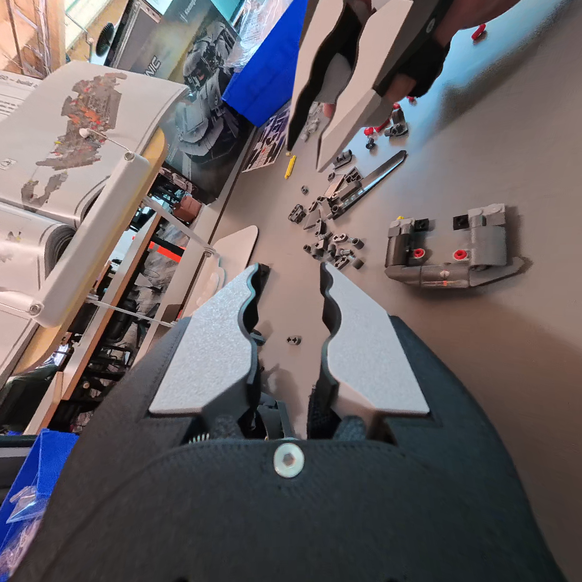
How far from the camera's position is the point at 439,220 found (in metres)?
0.172

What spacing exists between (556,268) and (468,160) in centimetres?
9.9

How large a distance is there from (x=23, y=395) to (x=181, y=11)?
11.865 ft

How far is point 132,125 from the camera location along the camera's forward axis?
0.314 metres

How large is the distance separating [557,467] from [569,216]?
116mm

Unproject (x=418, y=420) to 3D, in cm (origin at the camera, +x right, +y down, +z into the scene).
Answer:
(3.1, 3.2, 6.0)

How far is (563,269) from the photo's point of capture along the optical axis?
0.117m

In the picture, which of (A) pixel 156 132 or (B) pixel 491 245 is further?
(A) pixel 156 132

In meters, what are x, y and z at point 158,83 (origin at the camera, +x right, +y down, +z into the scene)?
(-0.185, -0.291, 0.343)

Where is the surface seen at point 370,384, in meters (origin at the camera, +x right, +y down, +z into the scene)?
(0.022, 0.026, 0.068)

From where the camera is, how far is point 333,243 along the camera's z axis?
242mm

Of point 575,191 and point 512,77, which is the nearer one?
point 575,191

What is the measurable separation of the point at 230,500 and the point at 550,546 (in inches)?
5.07

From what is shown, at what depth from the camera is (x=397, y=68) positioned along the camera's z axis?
0.488 feet

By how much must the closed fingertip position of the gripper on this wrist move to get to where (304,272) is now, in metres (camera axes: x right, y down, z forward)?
(0.014, -0.004, 0.105)

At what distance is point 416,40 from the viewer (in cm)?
13.8

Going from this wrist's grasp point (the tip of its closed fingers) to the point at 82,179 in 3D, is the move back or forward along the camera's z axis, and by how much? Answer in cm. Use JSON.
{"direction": "forward", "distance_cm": 12.5}

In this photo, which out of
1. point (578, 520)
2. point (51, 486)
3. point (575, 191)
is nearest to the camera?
point (578, 520)

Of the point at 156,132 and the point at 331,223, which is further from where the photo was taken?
the point at 156,132

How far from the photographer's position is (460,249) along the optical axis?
0.155 m

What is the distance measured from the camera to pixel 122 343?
412.4 centimetres

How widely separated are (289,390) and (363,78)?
0.760 feet

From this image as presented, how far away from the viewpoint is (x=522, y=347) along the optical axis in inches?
4.57

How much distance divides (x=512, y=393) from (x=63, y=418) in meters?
1.970

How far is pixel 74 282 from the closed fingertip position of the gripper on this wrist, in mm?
248

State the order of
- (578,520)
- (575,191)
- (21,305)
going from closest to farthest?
(578,520), (575,191), (21,305)

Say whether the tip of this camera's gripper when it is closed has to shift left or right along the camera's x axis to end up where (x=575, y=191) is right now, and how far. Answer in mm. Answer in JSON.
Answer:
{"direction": "right", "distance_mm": 146}
